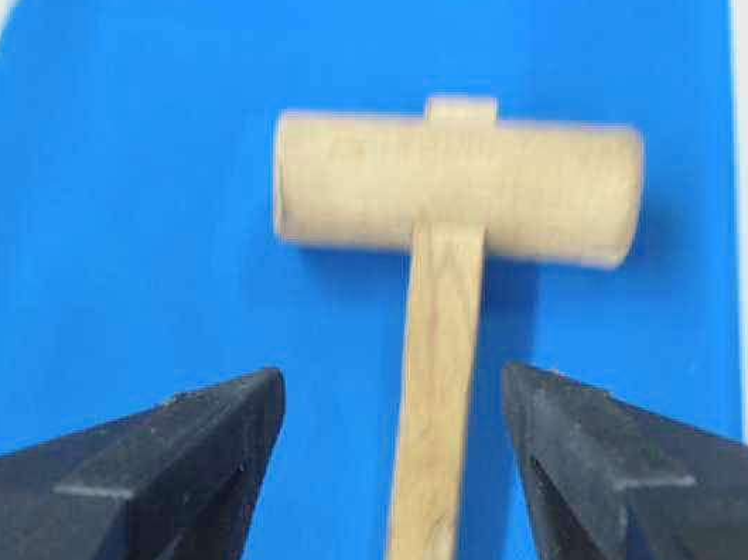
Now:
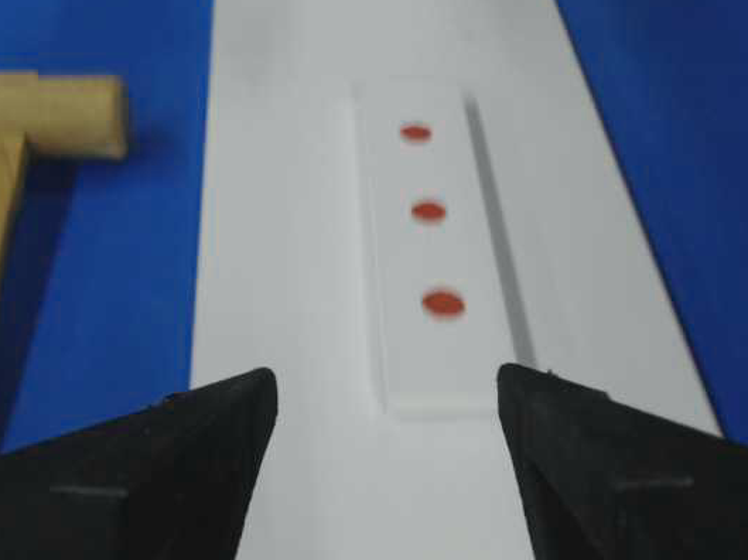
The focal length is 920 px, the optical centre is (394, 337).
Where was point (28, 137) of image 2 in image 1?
[489, 234]
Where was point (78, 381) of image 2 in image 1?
out of view
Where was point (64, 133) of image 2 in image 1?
[544, 229]
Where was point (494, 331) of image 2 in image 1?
out of view
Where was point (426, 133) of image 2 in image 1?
out of view
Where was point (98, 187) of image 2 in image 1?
[583, 314]
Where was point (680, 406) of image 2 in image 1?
out of view
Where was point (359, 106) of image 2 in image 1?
out of view
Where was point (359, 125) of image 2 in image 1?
out of view
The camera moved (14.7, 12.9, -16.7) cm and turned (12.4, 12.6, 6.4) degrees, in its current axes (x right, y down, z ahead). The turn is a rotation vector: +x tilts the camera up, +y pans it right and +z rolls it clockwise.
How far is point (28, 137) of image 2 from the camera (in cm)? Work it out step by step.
Match in image 1: (489, 234)
Lens distortion: small
Without the rotation = (489, 234) rotated by (-12.4, -12.6, -6.4) degrees = (285, 436)
Disparity in y = 436 - 137 = 299 px
Pixels from centre = 436 - 337 = 99 px
Depth = (focal length * move down - pixels from centre * move ahead) / disparity = (920 * 12.9 - 99 * (-16.7)) / 299 = (11868 - (-1653.3)) / 299 = 13521.3 / 299 = 45.2 cm
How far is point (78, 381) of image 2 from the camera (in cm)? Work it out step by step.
Match in image 1: out of view, so can't triangulate
Depth by eye ≈ 38.7 cm
